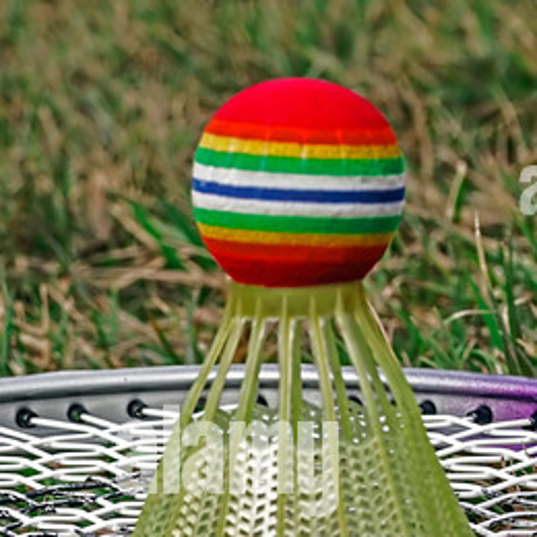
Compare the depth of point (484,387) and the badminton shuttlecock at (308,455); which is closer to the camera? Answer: the badminton shuttlecock at (308,455)
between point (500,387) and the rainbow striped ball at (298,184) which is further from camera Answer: point (500,387)
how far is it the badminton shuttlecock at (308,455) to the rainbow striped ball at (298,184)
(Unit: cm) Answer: 5.5 cm
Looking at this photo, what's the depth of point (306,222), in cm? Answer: 43.2 cm
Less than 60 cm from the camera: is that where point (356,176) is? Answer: yes
